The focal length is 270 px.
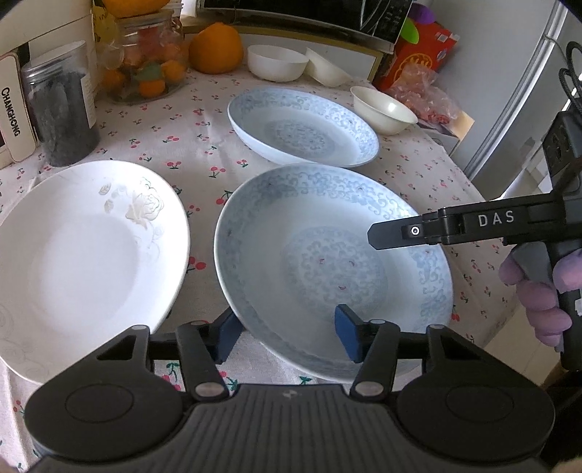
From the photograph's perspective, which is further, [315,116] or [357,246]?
[315,116]

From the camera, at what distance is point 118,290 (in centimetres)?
14.9

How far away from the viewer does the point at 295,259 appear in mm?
192

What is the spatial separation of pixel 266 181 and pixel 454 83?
93.4 centimetres

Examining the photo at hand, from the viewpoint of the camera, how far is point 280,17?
39.0cm

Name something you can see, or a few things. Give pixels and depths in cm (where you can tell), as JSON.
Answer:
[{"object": "microwave", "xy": [309, 14]}, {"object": "white plate", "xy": [80, 254], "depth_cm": 15.4}, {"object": "dark jar", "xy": [61, 106]}]

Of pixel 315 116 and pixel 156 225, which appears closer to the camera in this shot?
pixel 156 225

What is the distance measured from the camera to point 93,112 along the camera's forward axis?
0.201 metres

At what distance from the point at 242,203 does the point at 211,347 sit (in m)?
0.115

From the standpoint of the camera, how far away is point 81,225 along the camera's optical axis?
0.166 m

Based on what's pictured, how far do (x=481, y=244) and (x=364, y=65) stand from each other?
53.8 centimetres

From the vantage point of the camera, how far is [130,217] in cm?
17.9

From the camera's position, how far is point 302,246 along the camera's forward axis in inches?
7.89

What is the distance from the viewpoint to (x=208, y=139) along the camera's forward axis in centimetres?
26.1

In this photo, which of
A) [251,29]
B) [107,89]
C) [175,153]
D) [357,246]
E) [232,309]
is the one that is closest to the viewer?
[232,309]

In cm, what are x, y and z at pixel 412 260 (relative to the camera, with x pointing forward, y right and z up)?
(21.2, 10.5, -1.0)

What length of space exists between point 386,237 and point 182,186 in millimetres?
167

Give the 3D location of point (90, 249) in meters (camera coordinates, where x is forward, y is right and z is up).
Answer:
(0.159, -0.144, -0.001)
